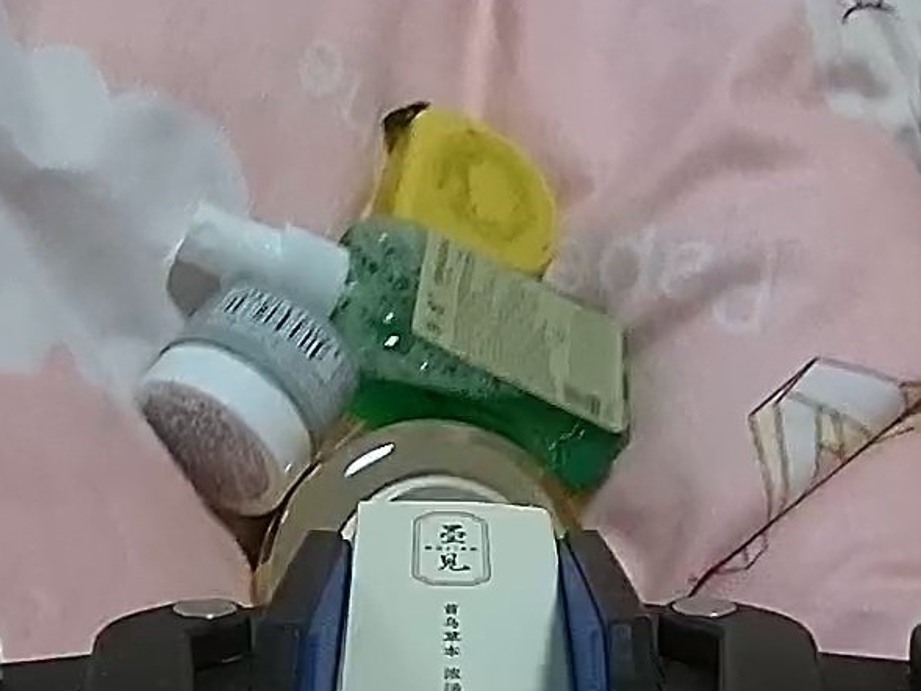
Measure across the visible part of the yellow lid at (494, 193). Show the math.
Real span ≈ 5.2 cm
Edges: (385, 153), (558, 217)
Span in pixels = √((558 − 385)² + (217 − 153)²) = 184 px
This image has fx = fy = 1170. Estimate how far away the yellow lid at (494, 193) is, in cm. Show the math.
Depth = focal length × real span / span in pixels = 1170 × 5.2 / 184 = 33.1 cm
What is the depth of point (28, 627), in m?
0.163
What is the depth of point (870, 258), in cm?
31.2
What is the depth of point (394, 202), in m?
0.301
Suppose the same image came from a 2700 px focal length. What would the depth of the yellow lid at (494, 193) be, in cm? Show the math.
Depth = focal length × real span / span in pixels = 2700 × 5.2 / 184 = 76.3 cm
